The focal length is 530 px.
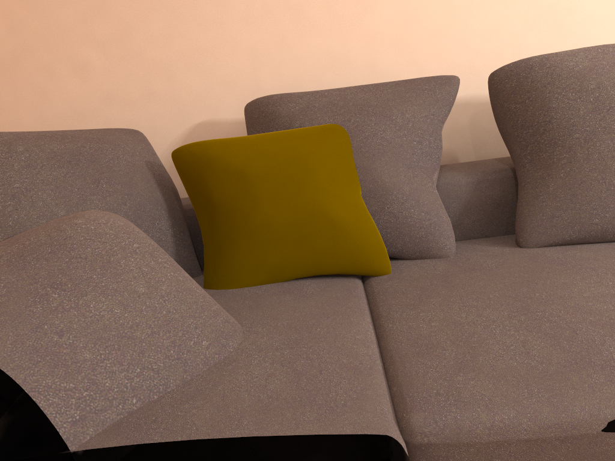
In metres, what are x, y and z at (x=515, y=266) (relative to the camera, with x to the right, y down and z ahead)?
(0.56, 0.10, 1.43)

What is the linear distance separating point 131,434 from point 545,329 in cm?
81

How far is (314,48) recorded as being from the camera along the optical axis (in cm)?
210

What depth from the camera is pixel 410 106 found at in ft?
5.69

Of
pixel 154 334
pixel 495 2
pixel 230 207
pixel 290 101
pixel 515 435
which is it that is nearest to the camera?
pixel 515 435

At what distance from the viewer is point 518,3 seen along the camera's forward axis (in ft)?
6.70

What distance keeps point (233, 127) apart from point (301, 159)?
0.71 m

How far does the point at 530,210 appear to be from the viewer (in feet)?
5.25

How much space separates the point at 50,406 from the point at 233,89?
1534 millimetres

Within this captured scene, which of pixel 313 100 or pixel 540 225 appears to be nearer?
pixel 540 225

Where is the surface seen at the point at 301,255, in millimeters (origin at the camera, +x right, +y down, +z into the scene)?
(-18, 71, 1519)

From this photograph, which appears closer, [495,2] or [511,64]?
[511,64]

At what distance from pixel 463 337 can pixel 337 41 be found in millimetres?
1391

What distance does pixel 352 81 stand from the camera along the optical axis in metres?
2.13

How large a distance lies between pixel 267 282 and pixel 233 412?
0.62 metres

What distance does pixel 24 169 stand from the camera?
1.43 metres

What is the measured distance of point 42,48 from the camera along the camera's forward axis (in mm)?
2112

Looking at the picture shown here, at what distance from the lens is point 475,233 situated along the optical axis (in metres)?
1.81

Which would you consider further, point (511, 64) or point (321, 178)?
point (511, 64)

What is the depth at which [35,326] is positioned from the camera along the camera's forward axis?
935 mm

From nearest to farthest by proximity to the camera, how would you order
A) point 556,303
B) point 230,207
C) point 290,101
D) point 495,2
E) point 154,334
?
point 154,334 < point 556,303 < point 230,207 < point 290,101 < point 495,2

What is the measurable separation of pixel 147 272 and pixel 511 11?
173cm

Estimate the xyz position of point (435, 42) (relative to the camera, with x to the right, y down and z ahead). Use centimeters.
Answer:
(50, -74, 209)
